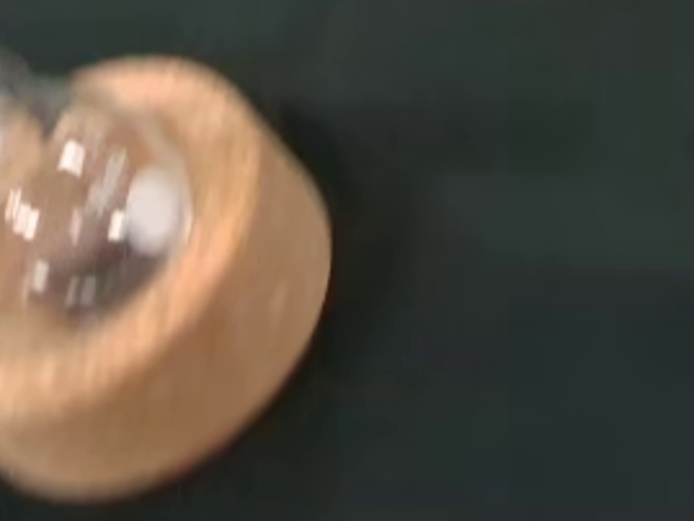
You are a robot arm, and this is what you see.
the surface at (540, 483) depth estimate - 26 cm
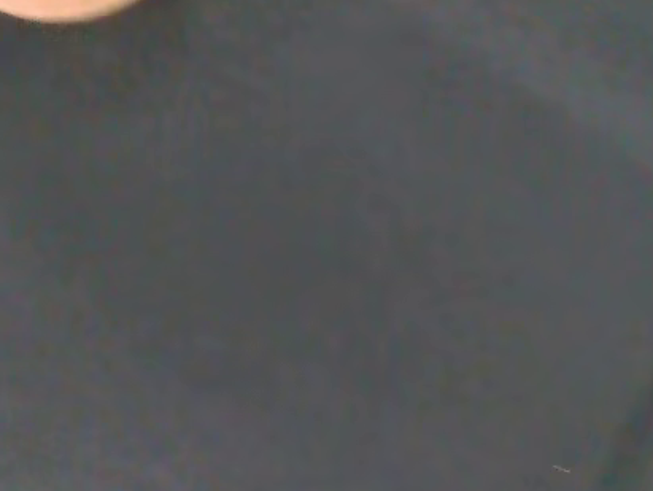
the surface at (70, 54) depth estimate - 28 cm
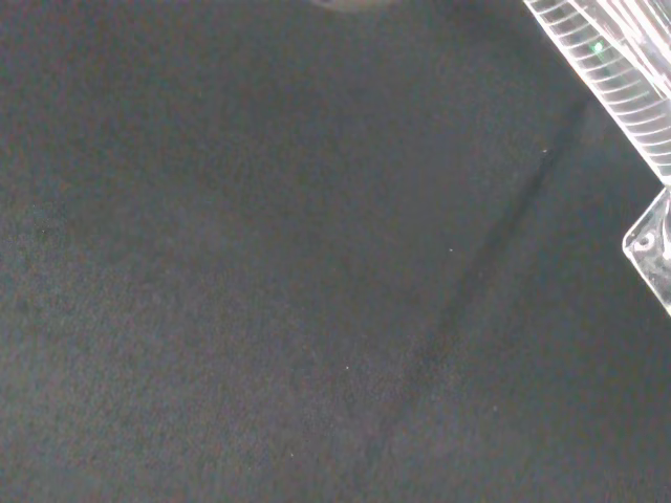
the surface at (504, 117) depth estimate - 27 cm
